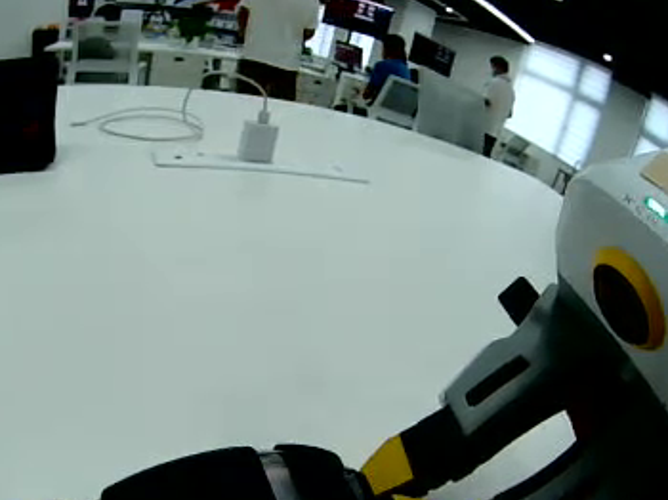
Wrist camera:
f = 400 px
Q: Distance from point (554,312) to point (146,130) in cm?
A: 53.8 cm or so.
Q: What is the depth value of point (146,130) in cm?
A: Roughly 50.9 cm.
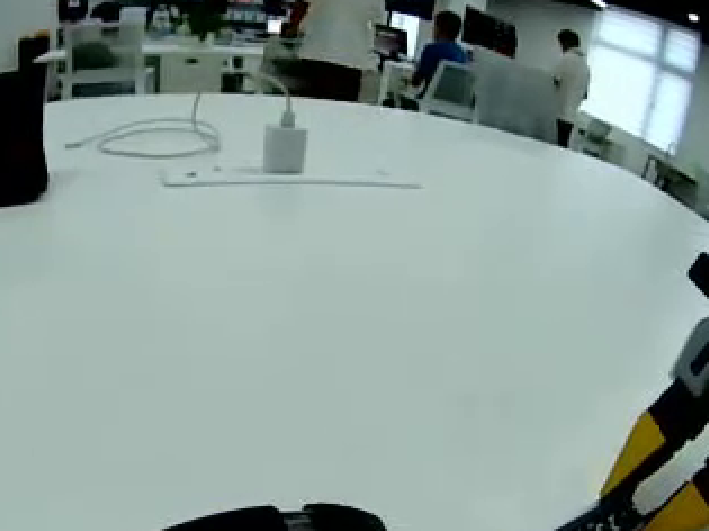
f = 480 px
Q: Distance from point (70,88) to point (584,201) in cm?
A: 279.1 cm or so.
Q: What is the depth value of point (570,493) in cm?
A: Roughly 19.4 cm.
